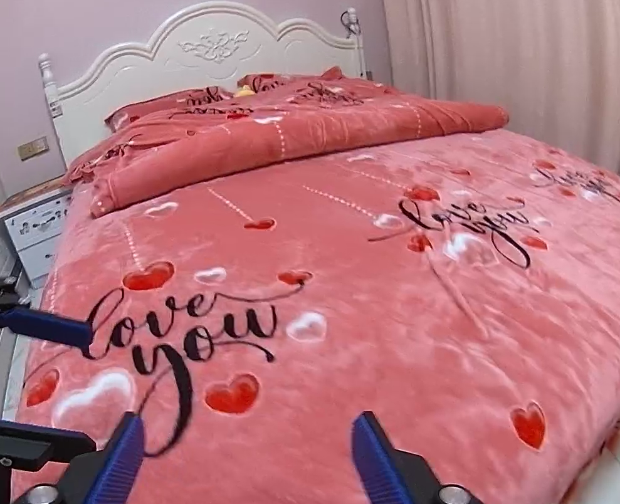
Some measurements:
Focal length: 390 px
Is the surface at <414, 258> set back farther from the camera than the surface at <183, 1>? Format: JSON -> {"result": false}
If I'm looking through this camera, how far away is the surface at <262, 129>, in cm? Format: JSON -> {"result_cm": 105.1}
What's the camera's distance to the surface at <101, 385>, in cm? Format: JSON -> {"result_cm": 36.1}
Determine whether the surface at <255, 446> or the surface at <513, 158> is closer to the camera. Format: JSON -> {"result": "surface at <255, 446>"}
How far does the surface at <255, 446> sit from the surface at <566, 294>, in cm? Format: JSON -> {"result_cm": 47.7}
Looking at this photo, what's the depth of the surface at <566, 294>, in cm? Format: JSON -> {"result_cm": 47.8}
